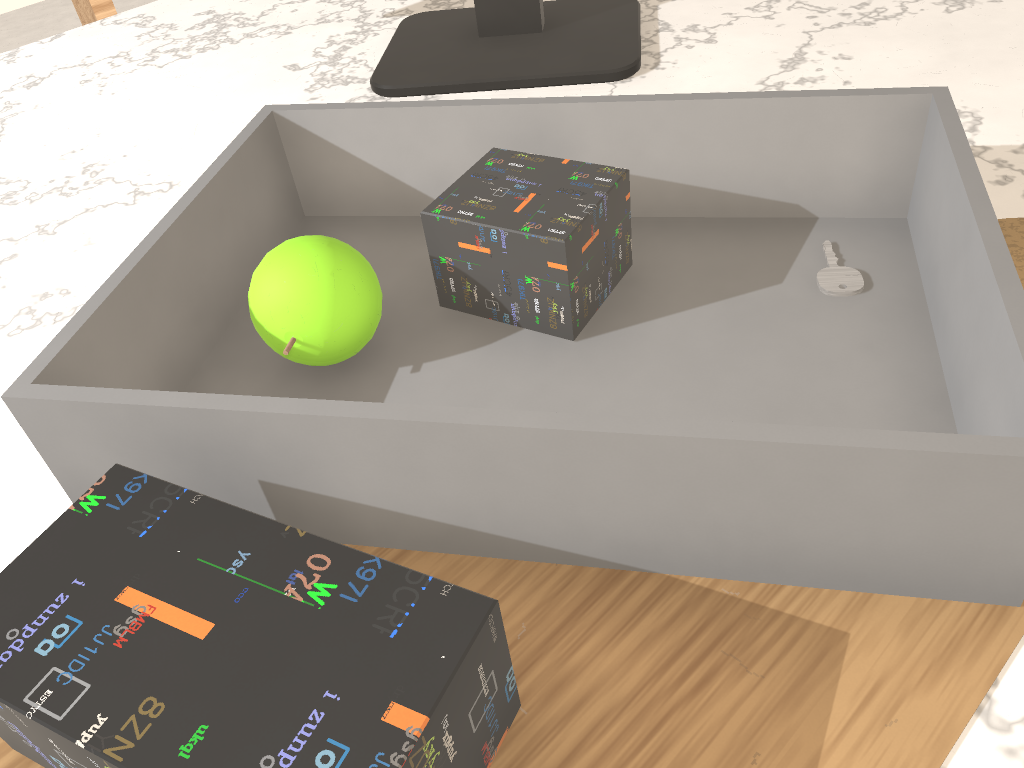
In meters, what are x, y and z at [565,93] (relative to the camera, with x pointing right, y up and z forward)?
(0.041, 0.223, 0.675)

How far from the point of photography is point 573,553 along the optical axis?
0.339 m

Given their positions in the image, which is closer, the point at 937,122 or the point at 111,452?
the point at 111,452

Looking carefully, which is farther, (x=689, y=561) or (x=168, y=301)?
(x=168, y=301)

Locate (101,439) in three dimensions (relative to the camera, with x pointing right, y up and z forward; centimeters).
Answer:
(-16.3, -2.2, 35.1)

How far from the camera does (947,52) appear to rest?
65.1cm

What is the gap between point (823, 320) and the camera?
17.03 inches

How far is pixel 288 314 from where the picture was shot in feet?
1.344

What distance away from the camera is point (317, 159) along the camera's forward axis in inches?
21.28

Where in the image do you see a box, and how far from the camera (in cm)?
(531, 240), 41.3 cm

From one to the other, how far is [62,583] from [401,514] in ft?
0.391

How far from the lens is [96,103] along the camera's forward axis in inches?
30.47

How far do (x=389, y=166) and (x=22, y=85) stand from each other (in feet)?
1.675

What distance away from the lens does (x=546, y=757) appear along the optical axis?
0.289m

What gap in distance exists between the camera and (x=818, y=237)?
48.6 cm

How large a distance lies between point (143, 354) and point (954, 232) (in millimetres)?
374

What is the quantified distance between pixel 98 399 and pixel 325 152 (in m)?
0.252

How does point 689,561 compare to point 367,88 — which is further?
point 367,88
